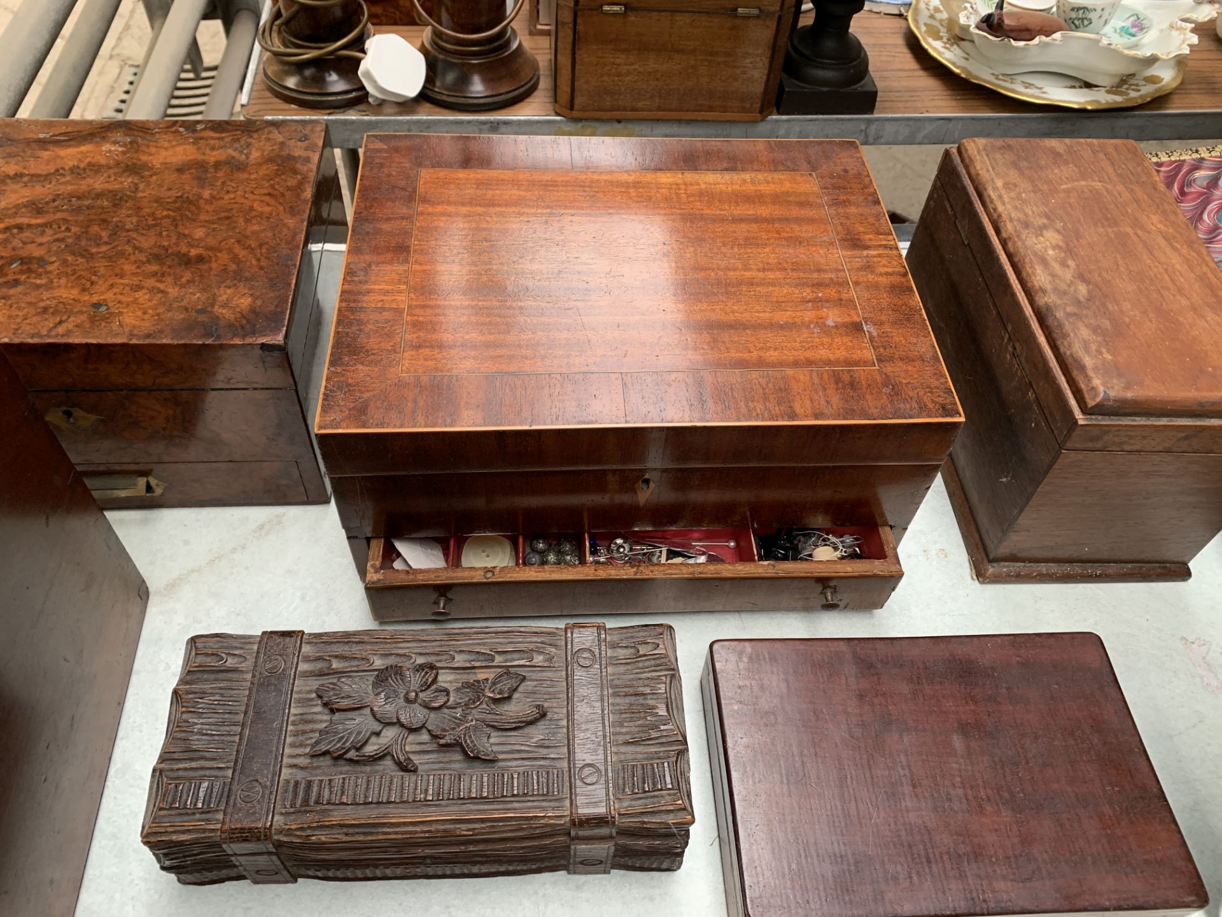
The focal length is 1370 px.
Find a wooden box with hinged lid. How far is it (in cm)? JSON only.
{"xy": [625, 369], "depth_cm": 63.0}
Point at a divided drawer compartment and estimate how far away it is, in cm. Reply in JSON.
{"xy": [632, 581], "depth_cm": 66.4}
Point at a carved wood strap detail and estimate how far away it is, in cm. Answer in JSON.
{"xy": [260, 761], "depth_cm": 58.2}
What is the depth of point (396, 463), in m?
0.619
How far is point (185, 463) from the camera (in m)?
0.709
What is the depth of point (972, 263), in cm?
72.1
